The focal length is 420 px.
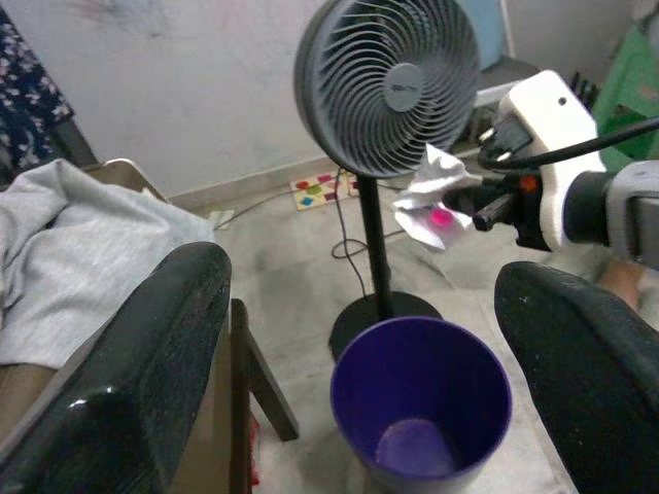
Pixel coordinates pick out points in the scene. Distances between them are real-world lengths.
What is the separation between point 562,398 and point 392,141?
547mm

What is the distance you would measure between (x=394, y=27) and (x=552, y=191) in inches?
14.46

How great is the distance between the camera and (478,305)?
3.615ft

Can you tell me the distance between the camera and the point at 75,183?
1.093ft

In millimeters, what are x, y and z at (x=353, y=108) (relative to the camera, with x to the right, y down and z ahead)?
(22, -185, 549)

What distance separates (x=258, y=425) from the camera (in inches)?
36.78

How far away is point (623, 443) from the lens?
2.44 inches

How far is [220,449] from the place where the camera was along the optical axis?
36.7 cm

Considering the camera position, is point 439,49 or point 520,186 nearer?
point 520,186

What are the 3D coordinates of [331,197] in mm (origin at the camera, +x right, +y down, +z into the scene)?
(-20, -190, 1518)

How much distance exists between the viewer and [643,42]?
101.1cm

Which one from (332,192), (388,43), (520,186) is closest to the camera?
(520,186)

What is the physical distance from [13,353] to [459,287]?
104.9cm

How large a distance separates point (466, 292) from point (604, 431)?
1.120 metres

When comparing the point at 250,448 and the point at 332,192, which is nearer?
the point at 250,448

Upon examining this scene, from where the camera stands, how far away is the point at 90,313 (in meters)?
0.277

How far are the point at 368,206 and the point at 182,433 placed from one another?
73.0cm

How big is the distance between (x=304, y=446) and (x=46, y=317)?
748 mm

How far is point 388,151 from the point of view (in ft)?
1.955

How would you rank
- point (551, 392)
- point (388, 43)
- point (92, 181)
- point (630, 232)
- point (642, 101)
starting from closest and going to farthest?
point (551, 392)
point (630, 232)
point (92, 181)
point (388, 43)
point (642, 101)

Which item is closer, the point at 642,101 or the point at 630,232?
the point at 630,232

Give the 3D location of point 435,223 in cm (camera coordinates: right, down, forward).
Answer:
(8.7, -2.3, 37.0)

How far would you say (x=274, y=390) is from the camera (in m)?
0.800
